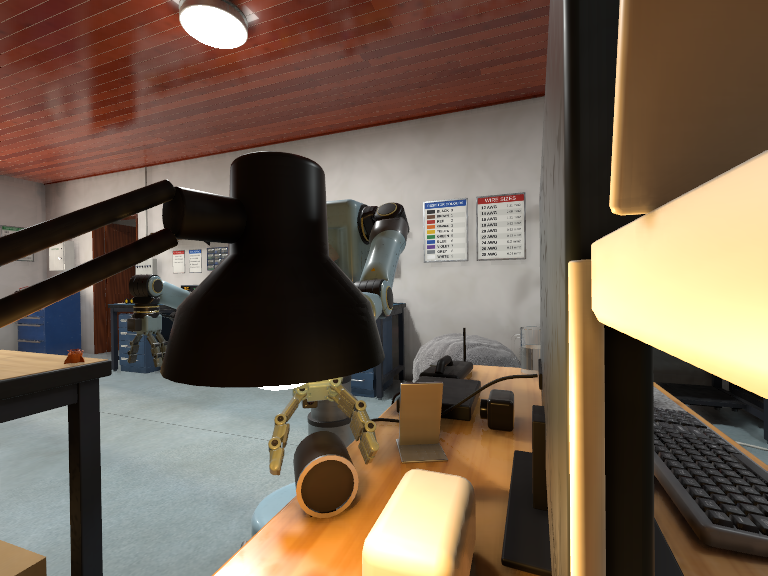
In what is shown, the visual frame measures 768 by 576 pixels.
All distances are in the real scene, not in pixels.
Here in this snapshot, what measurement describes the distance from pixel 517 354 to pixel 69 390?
3.273 metres

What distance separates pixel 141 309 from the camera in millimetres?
1029

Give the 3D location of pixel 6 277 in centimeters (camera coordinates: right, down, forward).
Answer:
(-574.9, -16.0, 551.6)

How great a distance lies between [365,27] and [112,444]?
321.3cm

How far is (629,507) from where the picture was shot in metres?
0.118

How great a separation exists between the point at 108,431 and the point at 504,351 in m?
2.979

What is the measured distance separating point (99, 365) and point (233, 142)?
13.298 ft

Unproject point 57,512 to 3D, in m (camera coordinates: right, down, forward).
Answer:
(-1.479, 1.017, 1.640)

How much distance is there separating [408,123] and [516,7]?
1.613 m

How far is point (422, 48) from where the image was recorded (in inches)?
104.62

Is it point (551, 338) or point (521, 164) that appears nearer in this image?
point (551, 338)

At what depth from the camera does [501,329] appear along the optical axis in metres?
3.479

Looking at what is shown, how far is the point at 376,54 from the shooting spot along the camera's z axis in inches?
107.09

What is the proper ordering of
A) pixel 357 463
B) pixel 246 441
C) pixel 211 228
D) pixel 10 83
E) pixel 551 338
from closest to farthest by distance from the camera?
pixel 211 228
pixel 551 338
pixel 357 463
pixel 246 441
pixel 10 83

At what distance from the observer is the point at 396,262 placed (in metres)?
0.990

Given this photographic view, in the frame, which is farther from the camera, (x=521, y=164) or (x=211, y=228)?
(x=521, y=164)

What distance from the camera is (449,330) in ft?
11.991

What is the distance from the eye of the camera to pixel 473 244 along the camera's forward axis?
356.2 centimetres

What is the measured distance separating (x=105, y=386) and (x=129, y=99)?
9.279 ft

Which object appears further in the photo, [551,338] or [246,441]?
[246,441]

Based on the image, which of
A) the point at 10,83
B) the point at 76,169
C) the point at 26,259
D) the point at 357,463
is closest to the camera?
the point at 357,463

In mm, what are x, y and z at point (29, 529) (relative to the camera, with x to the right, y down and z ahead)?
(-1494, 1018, 1527)

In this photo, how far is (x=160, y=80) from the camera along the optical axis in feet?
9.933
